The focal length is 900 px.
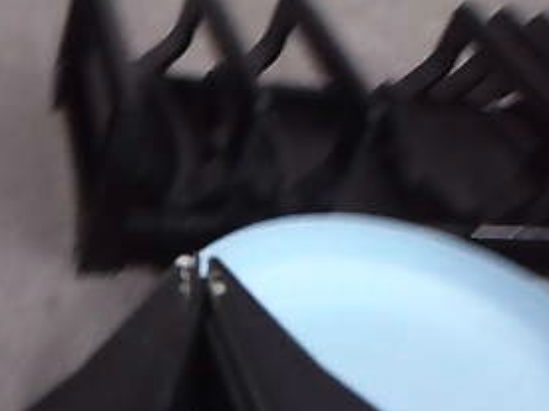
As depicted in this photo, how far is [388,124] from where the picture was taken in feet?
1.518

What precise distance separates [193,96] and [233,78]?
0.232 ft

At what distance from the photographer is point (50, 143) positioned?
39.6 cm

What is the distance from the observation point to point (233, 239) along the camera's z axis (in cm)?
35.0

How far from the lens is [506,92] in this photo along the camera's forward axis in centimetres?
43.3

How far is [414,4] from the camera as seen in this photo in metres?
0.632

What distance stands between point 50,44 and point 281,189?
16.8 cm

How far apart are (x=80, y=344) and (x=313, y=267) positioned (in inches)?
3.84

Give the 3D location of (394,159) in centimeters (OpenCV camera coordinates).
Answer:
(5.9, -2.3, 44.7)

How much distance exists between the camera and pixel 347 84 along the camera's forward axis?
359mm

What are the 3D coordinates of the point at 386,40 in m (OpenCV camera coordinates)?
(0.072, -0.106, 0.577)

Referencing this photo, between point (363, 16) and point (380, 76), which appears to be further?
point (363, 16)

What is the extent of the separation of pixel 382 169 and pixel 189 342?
349 mm

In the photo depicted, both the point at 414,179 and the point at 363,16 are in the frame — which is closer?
the point at 414,179

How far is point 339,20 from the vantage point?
583 millimetres

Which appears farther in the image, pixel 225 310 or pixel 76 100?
pixel 76 100

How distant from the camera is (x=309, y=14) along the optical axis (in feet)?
1.284

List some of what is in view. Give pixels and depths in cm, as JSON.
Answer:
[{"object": "blue plate", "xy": [422, 324], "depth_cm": 37.3}]
